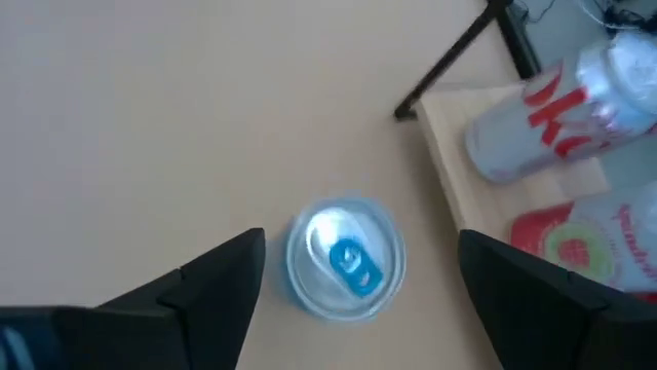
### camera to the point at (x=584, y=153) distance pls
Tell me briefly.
0.23 meters, roughly.

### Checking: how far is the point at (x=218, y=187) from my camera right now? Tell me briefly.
Close to 0.24 meters.

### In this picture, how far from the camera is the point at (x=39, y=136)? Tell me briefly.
0.22 meters, roughly.

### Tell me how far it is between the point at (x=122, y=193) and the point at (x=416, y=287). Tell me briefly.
~0.23 meters

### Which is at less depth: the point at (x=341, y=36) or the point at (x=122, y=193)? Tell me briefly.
The point at (x=122, y=193), by the look of it.

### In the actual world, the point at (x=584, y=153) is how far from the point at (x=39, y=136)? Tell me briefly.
Approximately 0.37 meters.

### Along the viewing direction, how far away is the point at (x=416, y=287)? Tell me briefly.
Close to 0.27 meters.

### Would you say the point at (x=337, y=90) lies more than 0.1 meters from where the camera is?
Yes.

